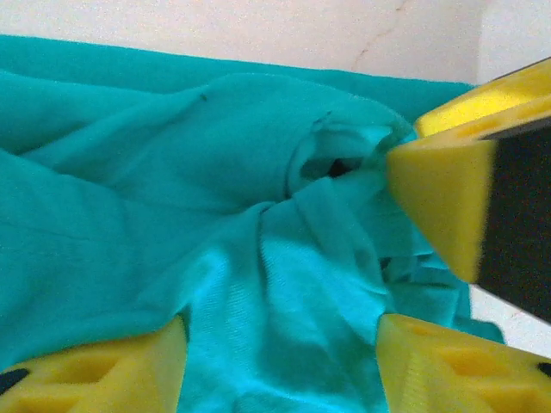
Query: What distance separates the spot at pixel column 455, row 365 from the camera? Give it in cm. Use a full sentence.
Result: The distance from the camera to the spot at pixel column 455, row 365 comes out to 7.2 centimeters.
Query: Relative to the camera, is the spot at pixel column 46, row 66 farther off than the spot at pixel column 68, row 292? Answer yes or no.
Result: Yes.
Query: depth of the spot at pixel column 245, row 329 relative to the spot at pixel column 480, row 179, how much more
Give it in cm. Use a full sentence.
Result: The depth of the spot at pixel column 245, row 329 minus the depth of the spot at pixel column 480, row 179 comes out to 2.2 centimeters.
